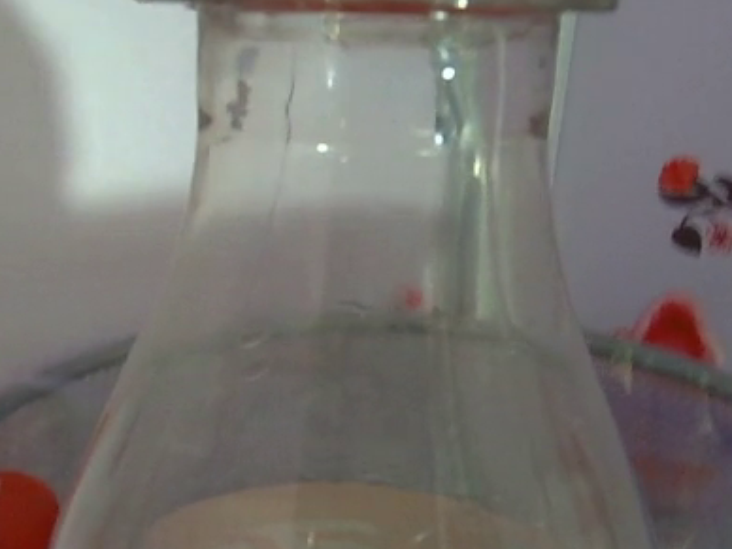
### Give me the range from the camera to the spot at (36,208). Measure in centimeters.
27.9 cm

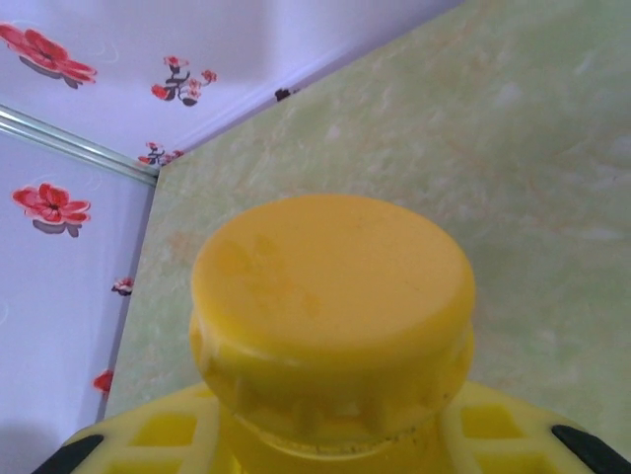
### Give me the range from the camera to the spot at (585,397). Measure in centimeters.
21.4 cm

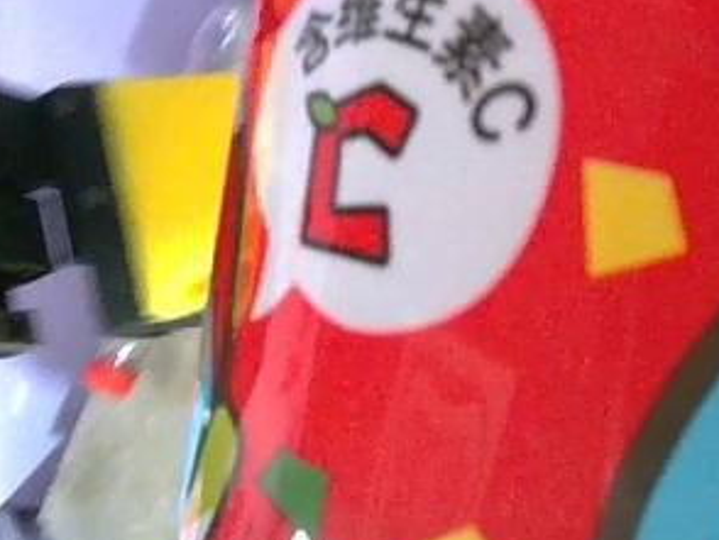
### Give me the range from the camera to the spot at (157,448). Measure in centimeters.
60.1 cm

